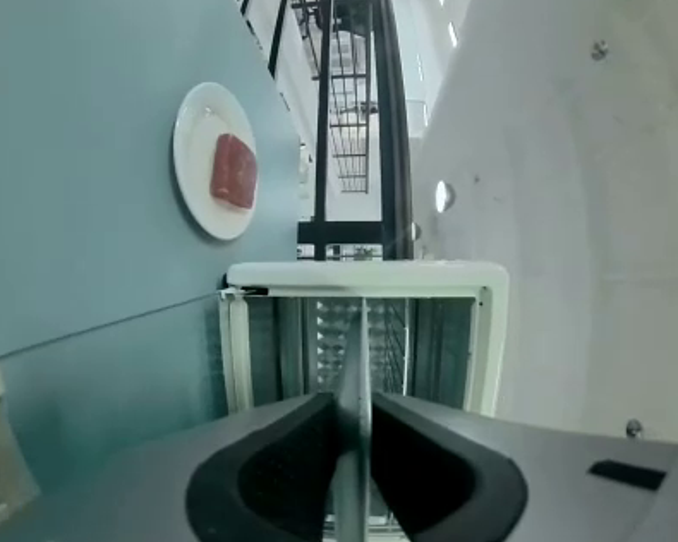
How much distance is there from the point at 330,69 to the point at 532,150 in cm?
361.3

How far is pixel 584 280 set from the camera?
230.2 centimetres

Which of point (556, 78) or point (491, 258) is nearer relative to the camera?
point (556, 78)

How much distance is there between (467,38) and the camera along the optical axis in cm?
239.5

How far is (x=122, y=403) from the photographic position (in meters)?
0.123

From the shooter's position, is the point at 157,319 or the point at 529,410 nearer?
the point at 157,319

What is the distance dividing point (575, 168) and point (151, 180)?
147.30 inches

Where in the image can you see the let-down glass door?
(134, 369)

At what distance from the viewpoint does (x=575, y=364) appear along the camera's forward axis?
92.53 inches

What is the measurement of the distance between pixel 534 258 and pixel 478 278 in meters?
3.935

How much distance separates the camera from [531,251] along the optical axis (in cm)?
317.8

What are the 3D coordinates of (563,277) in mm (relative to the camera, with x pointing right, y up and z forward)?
(2791, -85, 2624)

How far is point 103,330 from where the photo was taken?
0.117 meters

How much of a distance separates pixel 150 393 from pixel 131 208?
125mm

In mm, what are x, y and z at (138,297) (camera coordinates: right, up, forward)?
(-131, -18, 145)

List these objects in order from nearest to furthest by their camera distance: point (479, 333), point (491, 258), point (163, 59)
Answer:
1. point (163, 59)
2. point (479, 333)
3. point (491, 258)

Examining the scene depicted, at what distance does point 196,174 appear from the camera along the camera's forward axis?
0.194 meters

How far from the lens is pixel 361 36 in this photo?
8.739 feet
